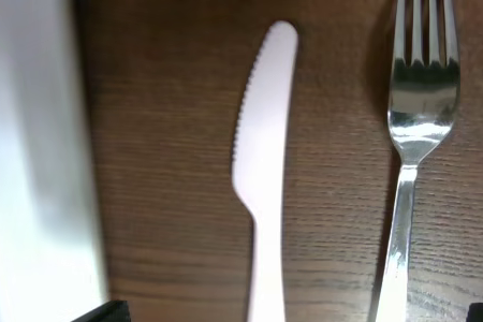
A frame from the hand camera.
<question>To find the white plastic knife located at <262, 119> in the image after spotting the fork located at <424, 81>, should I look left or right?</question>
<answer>left</answer>
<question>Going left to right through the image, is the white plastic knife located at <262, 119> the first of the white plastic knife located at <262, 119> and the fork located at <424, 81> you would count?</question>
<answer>yes</answer>
